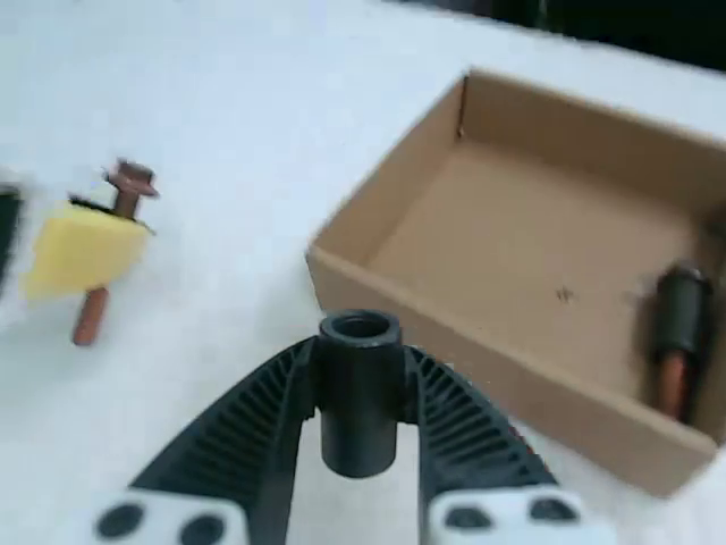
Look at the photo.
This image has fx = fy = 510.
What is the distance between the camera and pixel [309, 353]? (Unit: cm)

12.2 cm

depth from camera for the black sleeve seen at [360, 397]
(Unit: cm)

11.9 cm

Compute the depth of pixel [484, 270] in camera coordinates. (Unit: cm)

25.1 cm

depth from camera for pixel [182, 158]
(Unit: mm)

329 mm

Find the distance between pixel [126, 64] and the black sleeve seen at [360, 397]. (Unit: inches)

15.9 in

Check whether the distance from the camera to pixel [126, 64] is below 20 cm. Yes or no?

no

